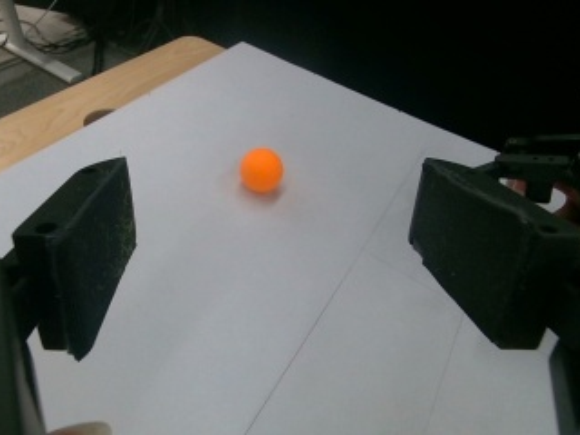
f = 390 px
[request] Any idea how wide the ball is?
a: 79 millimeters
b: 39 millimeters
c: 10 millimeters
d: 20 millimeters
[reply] b
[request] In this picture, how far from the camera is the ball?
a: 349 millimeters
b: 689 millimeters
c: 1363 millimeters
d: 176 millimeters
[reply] a
